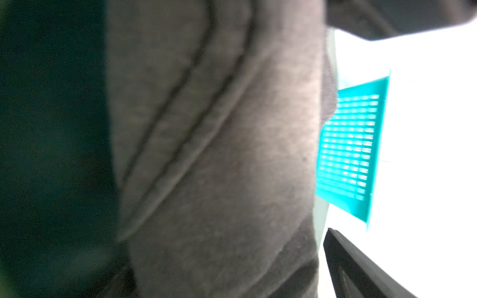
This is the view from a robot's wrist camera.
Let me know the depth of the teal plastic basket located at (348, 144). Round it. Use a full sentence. The image puts the teal plastic basket located at (348, 144) at a depth of 0.32 m.
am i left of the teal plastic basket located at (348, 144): Yep.
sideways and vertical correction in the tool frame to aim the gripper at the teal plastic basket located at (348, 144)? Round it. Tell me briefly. You'd move 0.20 m right and 0.05 m down.
